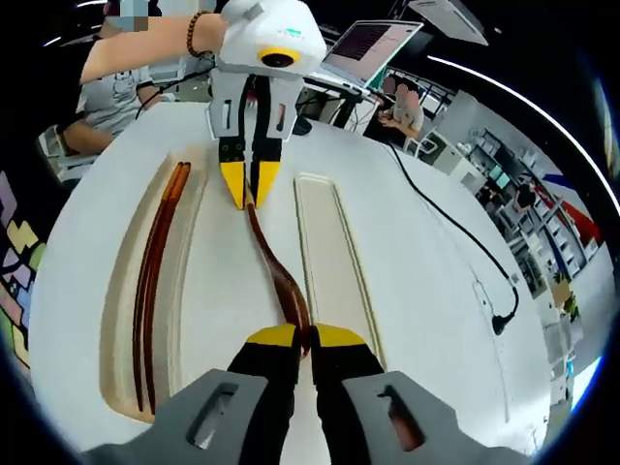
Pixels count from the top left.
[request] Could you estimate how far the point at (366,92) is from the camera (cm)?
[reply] That's 35.4cm.
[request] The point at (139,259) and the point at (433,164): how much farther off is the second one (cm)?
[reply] The gap is 252.3cm.
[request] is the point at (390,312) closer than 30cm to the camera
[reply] yes
